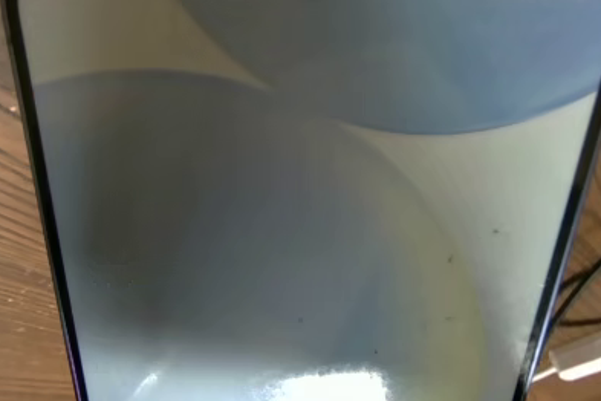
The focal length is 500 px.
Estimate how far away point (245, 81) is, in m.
0.062
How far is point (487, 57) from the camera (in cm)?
6.0
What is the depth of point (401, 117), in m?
0.063
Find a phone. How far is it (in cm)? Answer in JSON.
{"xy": [315, 152], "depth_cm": 6.5}
